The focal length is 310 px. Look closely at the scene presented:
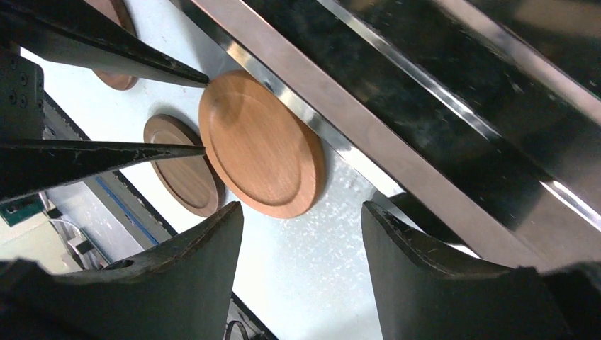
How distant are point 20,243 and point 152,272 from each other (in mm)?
1316

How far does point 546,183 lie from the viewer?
99 mm

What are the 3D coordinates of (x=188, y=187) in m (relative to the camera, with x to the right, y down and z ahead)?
(-0.093, 0.013, 0.248)

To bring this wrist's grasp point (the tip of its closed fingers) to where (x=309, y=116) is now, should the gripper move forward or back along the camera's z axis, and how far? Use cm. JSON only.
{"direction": "back", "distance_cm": 1.9}

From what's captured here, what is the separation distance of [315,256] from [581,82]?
15.7 centimetres

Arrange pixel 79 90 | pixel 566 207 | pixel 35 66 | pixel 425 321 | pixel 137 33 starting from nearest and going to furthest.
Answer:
1. pixel 425 321
2. pixel 566 207
3. pixel 35 66
4. pixel 137 33
5. pixel 79 90

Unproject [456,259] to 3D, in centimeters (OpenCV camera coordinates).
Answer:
(3.9, 2.2, 7.7)

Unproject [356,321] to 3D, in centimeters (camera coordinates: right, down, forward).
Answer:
(3.6, 10.3, 20.8)

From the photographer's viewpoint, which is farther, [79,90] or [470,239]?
[79,90]

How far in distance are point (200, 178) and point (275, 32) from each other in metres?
0.133

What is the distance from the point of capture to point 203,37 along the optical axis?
0.162m

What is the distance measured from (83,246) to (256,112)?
814 mm

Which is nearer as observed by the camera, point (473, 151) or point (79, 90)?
point (473, 151)

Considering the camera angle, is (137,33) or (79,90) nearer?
(137,33)

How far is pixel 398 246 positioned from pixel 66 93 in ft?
1.295

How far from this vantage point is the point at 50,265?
100.0cm

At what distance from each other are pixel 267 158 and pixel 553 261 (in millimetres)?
132

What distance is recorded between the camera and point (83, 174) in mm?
119

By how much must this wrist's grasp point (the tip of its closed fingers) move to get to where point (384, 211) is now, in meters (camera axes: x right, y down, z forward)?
(0.034, -0.001, -0.024)

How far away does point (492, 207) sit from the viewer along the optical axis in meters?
0.113

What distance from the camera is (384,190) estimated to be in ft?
0.413

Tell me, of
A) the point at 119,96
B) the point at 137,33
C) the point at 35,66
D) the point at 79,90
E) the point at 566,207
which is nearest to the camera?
the point at 566,207

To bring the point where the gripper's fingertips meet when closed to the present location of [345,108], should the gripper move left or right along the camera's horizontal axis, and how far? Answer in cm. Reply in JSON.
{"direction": "right", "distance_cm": 1.8}

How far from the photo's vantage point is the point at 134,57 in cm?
13.2

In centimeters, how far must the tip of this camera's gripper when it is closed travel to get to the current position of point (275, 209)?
4.0

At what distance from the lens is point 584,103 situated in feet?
0.276

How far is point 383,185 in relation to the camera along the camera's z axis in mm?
125
